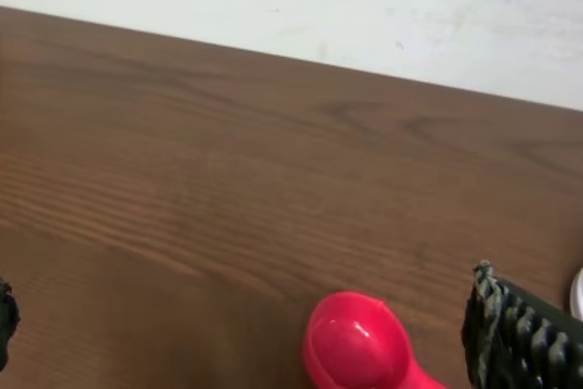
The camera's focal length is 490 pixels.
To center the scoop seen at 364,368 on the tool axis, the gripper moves 7.6 centimeters right and 19.3 centimeters down.
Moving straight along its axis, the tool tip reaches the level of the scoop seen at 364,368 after 13.5 centimeters.
